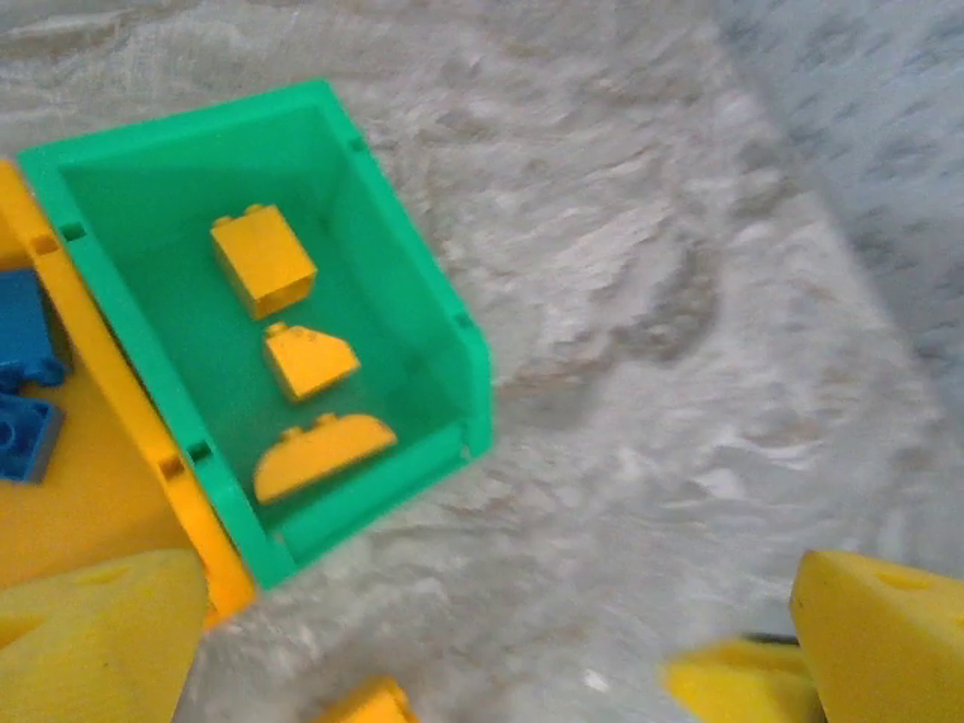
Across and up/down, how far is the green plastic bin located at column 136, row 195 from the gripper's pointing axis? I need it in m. Left by 0.148 m; up by 0.030 m.
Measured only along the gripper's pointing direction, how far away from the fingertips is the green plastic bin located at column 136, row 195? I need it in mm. About 176 mm.
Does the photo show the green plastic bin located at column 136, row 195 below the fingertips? No.
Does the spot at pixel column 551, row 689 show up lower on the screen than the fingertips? Yes.
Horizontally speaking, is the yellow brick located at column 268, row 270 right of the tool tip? No.
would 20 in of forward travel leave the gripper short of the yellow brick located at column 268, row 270 No.
